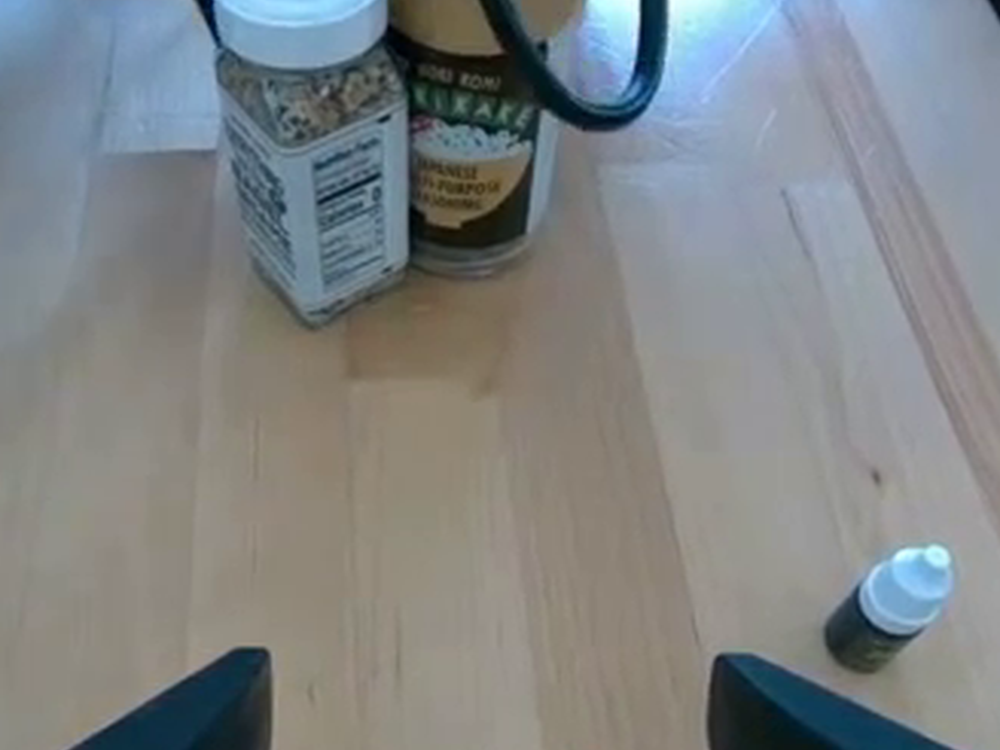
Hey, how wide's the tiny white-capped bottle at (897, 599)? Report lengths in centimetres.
The estimated width of the tiny white-capped bottle at (897, 599) is 2 cm.
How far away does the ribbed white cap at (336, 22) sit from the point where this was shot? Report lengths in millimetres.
The ribbed white cap at (336, 22) has a depth from the camera of 242 mm.
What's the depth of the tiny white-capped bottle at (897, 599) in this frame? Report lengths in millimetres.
The distance from the camera to the tiny white-capped bottle at (897, 599) is 239 mm.
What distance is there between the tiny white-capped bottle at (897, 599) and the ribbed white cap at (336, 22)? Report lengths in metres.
The distance separating the tiny white-capped bottle at (897, 599) and the ribbed white cap at (336, 22) is roughly 0.20 m.
